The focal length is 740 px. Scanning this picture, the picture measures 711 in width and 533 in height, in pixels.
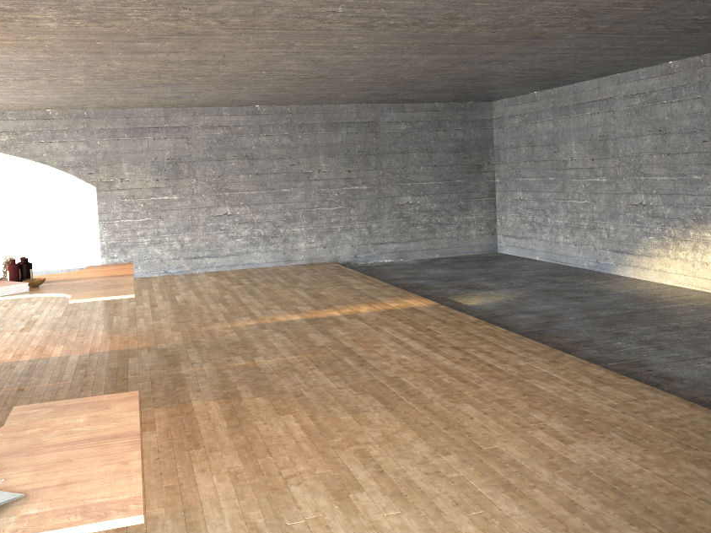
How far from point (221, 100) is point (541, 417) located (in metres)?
7.55

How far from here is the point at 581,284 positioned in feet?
29.9

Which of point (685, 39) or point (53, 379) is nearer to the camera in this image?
point (53, 379)

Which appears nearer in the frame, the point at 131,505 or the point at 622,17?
the point at 131,505

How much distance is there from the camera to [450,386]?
16.1 ft

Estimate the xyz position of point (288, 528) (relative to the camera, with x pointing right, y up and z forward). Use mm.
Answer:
(-272, -1052, 3085)

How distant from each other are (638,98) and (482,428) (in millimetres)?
6333

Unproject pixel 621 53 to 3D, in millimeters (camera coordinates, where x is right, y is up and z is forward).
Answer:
(2740, 2195, 7509)

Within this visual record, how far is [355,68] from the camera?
777 centimetres

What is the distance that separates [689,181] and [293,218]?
591 cm

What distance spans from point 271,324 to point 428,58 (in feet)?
9.95

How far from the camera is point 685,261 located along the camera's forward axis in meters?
8.49

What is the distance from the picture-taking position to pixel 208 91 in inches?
363

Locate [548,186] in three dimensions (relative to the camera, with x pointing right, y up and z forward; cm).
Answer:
(291, 120, 1112)

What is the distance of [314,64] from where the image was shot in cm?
734

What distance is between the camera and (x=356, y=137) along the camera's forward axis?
12.0 meters

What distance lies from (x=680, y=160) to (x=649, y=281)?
1563mm

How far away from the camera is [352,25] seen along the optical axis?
5465 millimetres

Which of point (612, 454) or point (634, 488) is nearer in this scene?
point (634, 488)

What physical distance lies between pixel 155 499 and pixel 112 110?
8.56 m

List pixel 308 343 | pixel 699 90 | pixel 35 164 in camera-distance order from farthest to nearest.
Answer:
pixel 35 164
pixel 699 90
pixel 308 343

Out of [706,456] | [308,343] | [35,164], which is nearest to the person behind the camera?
[706,456]

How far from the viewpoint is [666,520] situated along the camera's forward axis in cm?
298
